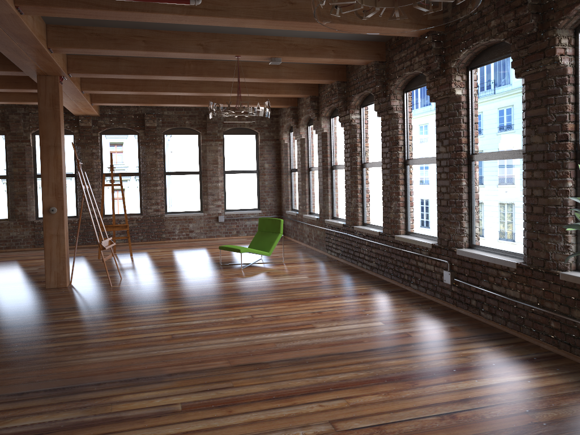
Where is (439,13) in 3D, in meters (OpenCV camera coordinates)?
(0.79, -0.95, 2.65)

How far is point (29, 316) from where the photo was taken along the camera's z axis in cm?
581

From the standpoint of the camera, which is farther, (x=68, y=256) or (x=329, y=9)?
(x=68, y=256)

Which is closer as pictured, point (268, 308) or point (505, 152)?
point (505, 152)

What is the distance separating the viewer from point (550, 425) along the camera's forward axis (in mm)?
3028

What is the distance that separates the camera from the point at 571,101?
415 centimetres

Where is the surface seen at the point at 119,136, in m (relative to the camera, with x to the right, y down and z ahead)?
(-4.15, -1.42, 12.25)

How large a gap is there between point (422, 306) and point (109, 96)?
7.57 metres

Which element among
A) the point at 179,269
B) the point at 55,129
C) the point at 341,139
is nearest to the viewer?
the point at 55,129

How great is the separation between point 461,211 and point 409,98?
6.54ft

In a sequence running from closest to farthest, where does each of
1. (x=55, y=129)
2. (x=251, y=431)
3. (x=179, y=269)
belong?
(x=251, y=431)
(x=55, y=129)
(x=179, y=269)

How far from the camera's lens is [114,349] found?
458 cm

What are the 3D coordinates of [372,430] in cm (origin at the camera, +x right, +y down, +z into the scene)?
(50, 142, 302)

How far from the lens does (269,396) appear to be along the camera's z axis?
353 cm

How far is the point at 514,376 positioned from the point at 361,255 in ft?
14.6

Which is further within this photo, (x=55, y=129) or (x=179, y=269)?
(x=179, y=269)

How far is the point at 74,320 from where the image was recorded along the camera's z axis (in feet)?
18.3

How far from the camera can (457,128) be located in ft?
18.3

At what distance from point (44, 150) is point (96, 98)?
3.20m

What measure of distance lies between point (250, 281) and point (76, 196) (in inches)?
257

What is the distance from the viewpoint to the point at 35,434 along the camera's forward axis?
121 inches

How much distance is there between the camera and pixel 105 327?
530 centimetres

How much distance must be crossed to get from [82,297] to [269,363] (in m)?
3.64
